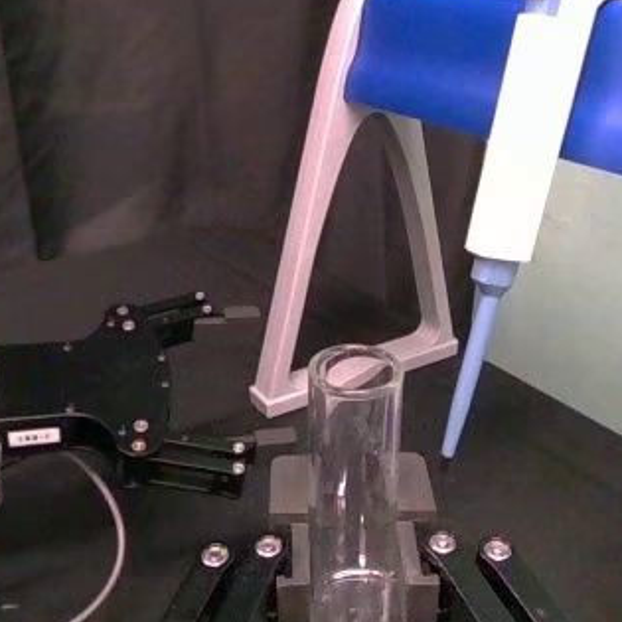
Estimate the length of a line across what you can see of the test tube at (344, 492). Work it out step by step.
Physical size ≈ 1.5 cm
Opposite edges: (313, 492), (396, 492)
Size in the image = 396 - 313 = 83 px
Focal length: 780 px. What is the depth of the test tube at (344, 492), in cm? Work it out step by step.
Distance = focal length × physical size / size in the image = 780 × 1.5 / 83 = 14.1 cm
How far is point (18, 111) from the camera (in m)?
0.69
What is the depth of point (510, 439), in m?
0.50
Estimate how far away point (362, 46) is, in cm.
45.5
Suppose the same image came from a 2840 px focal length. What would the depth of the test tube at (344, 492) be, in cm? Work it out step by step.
Distance = focal length × physical size / size in the image = 2840 × 1.5 / 83 = 51.3 cm
